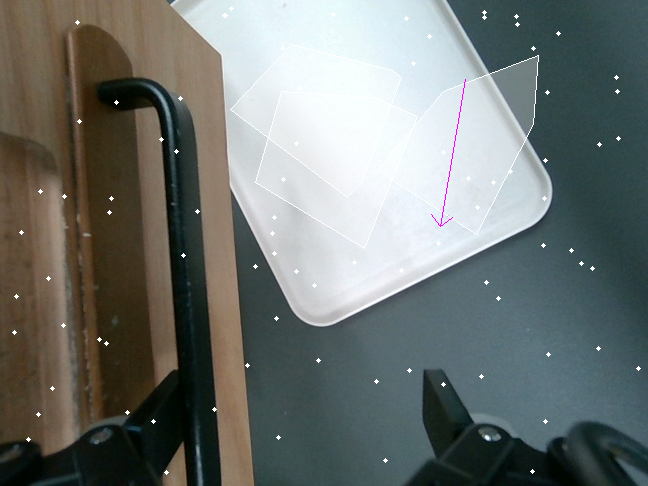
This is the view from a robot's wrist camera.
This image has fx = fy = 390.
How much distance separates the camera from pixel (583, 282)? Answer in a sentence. From the viewpoint of this photo, pixel (583, 282) is 0.356 meters away.
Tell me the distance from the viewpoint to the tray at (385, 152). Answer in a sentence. The z-distance from the camera to the tray at (385, 152) is 0.393 meters.
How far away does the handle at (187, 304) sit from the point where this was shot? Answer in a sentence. By my estimate, the handle at (187, 304) is 0.130 meters from the camera.
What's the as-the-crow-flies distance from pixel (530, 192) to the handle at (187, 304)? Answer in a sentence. The handle at (187, 304) lies at a distance from pixel (530, 192) of about 0.339 meters.
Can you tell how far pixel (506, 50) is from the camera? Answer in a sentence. Looking through the camera, pixel (506, 50) is about 0.367 meters away.
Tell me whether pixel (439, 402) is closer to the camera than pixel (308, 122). yes
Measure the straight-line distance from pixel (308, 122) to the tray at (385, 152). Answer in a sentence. A string stretched from pixel (308, 122) to the tray at (385, 152) would measure 0.088 meters.
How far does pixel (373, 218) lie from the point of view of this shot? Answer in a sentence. From the viewpoint of this photo, pixel (373, 218) is 0.396 meters away.
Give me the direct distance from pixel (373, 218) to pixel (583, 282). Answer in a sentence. The straight-line distance between pixel (373, 218) and pixel (583, 282) is 0.204 meters.
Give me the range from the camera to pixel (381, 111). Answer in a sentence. Pixel (381, 111) lies at roughly 0.392 meters from the camera.
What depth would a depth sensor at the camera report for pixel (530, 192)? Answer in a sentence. Along the camera's viewing axis, pixel (530, 192) is 0.364 meters out.
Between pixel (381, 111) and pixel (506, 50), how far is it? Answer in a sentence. The estimated distance from pixel (381, 111) to pixel (506, 50) is 0.129 meters.
